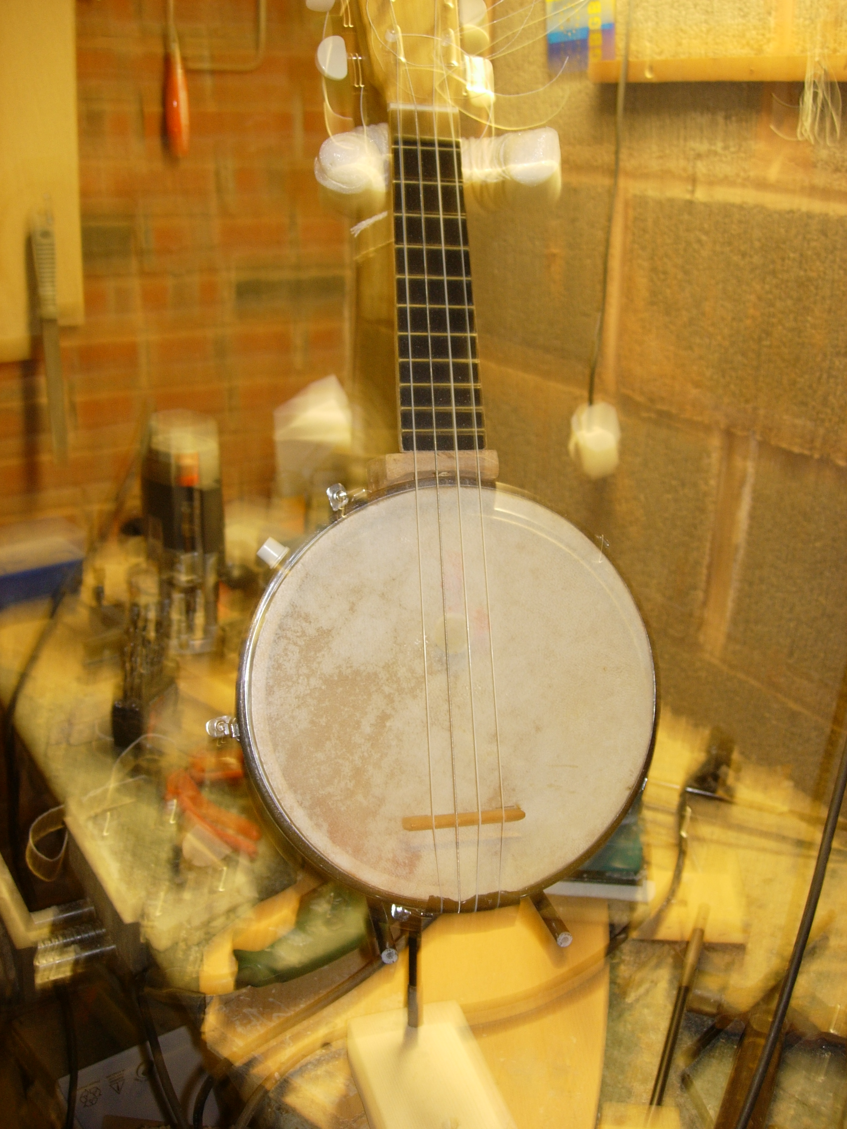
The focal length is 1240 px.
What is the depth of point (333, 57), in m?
0.64
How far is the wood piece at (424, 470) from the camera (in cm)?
62.5
